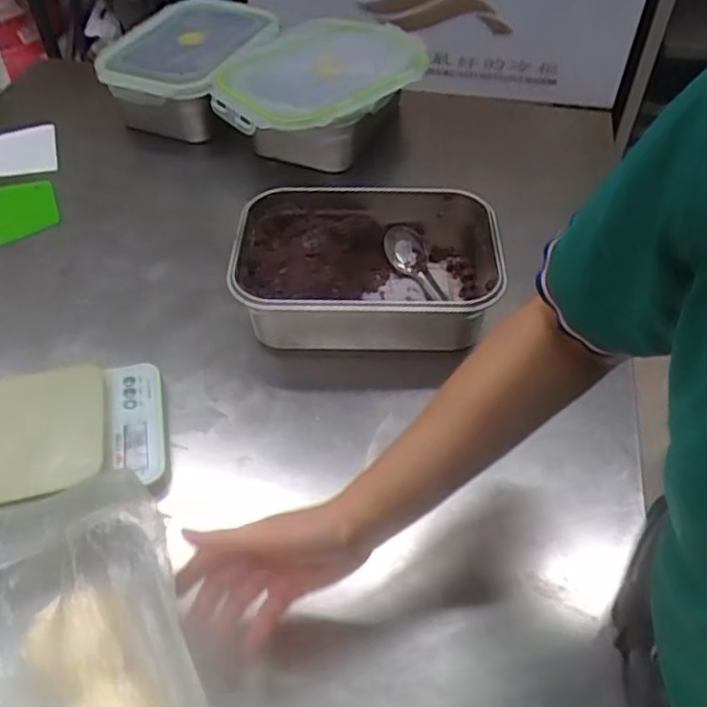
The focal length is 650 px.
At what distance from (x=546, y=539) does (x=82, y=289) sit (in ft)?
1.94

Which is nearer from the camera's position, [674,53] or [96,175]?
[96,175]

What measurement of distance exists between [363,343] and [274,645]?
31.7 cm

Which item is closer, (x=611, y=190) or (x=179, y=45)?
(x=611, y=190)

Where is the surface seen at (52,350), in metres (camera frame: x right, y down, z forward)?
(-0.339, -0.004, 0.727)

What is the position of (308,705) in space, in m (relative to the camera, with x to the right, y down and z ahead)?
(-0.033, 0.260, 0.477)

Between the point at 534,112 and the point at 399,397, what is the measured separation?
710 mm

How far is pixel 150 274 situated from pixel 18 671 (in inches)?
19.45

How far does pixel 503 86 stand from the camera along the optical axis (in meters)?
2.23

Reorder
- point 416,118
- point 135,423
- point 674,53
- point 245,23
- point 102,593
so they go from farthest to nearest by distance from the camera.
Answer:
point 674,53 > point 245,23 > point 416,118 > point 135,423 > point 102,593

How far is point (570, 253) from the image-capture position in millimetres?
364

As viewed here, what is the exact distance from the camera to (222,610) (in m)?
0.48

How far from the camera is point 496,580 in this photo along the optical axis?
0.60 metres

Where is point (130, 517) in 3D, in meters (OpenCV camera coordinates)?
(-0.160, 0.117, 0.464)

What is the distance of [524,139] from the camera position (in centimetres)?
111.4

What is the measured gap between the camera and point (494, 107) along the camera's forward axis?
1111 mm

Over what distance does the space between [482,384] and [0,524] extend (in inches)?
14.04

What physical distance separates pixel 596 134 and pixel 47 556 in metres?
1.09

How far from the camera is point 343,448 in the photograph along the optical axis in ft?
2.09

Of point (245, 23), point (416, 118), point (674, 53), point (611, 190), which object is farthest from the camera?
point (674, 53)

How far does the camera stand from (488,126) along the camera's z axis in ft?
3.70

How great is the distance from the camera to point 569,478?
0.61 metres

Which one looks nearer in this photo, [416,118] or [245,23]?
[416,118]
